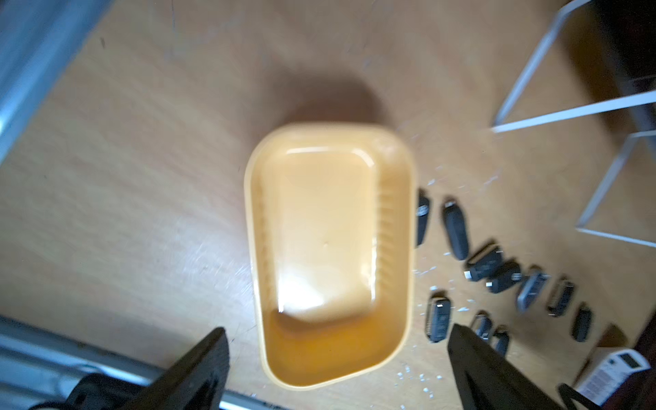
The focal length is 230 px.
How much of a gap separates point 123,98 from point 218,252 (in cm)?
16.0

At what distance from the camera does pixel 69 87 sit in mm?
197

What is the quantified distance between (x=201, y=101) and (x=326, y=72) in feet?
0.436

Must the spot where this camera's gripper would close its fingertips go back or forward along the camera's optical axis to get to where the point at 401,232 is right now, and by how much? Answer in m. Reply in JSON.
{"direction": "forward", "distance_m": 0.169}

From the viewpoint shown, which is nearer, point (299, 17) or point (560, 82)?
point (299, 17)

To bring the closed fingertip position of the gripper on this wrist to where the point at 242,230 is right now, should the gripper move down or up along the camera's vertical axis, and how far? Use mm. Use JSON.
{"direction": "up", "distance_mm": 26}

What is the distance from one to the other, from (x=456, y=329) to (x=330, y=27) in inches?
11.17

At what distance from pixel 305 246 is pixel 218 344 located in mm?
188

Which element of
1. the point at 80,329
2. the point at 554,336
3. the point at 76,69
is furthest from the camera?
the point at 554,336

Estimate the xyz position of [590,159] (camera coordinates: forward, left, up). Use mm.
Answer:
(416, -461, 82)

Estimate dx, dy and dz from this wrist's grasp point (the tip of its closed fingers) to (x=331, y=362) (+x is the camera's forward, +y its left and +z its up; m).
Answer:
(0.174, 0.006, -0.120)

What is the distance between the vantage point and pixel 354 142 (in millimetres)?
272

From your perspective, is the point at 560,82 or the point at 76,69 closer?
the point at 76,69

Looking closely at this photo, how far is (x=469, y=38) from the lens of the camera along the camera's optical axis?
302 millimetres

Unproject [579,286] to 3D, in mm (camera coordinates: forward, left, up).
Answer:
(475, -504, -153)

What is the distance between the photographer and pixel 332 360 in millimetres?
272

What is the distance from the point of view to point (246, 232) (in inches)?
10.21

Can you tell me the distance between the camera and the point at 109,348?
0.784ft

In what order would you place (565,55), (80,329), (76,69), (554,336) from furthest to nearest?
(554,336)
(565,55)
(80,329)
(76,69)

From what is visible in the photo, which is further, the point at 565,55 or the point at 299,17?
the point at 565,55

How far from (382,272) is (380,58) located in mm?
251

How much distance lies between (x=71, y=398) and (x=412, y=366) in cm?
41.9

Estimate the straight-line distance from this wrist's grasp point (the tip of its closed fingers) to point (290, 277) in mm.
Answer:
200

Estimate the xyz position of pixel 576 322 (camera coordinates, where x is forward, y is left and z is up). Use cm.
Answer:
(48.1, -50.5, -22.6)

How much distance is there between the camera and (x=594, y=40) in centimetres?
36.9

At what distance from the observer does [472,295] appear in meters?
0.385

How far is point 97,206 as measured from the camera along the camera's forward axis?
0.216 m
